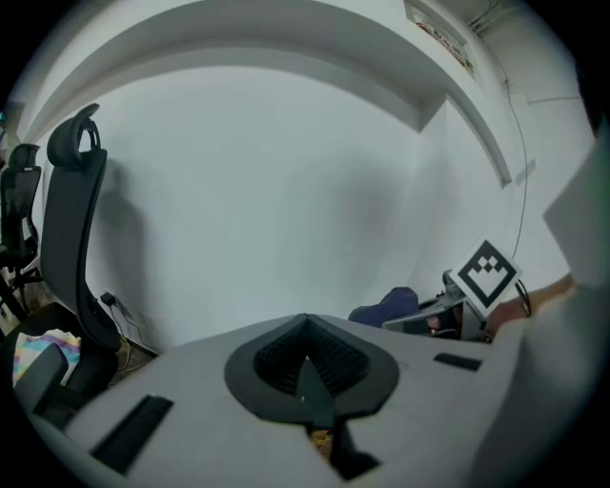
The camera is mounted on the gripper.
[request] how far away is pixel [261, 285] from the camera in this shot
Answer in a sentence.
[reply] The depth of pixel [261, 285] is 16.3 inches.
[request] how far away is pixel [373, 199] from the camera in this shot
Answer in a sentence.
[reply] The depth of pixel [373, 199] is 15.2 inches.
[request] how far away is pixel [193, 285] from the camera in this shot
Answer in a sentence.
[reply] The depth of pixel [193, 285] is 15.0 inches.
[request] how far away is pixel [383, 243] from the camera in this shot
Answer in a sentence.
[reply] The depth of pixel [383, 243] is 16.9 inches.
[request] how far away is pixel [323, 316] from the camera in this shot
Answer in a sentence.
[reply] The depth of pixel [323, 316] is 3.9 inches.
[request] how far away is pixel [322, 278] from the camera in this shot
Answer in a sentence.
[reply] The depth of pixel [322, 278] is 17.1 inches.
